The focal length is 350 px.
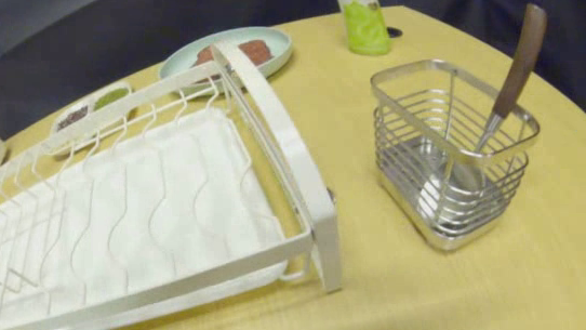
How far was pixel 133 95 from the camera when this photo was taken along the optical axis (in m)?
0.326

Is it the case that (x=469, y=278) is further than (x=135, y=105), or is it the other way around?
(x=135, y=105)

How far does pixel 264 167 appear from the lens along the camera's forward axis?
0.315 meters

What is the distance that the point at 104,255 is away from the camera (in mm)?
263

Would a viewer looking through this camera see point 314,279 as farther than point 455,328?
Yes

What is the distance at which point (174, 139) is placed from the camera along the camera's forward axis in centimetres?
36.5

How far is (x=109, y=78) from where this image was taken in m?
0.694

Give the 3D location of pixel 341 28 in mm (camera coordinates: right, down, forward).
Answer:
(104, -283, 577)

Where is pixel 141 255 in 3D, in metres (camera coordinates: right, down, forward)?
(-0.123, 0.083, 0.255)

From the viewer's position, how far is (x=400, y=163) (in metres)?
0.258

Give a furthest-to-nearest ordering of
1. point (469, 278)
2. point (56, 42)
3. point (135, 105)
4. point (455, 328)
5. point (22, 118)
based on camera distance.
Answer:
point (22, 118) → point (56, 42) → point (135, 105) → point (469, 278) → point (455, 328)

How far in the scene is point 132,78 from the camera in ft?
2.007

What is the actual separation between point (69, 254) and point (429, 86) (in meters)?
0.451

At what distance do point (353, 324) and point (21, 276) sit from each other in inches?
12.49

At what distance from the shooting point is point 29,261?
0.897 ft

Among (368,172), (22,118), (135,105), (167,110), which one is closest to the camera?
(368,172)

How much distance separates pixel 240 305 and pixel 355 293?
0.079 m

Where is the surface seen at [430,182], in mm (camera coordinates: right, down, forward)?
(97, 7, 230)

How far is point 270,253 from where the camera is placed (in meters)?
0.158

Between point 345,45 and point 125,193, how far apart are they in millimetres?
403

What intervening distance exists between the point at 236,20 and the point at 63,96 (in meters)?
0.439

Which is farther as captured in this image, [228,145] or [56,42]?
[56,42]

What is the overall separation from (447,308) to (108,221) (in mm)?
301
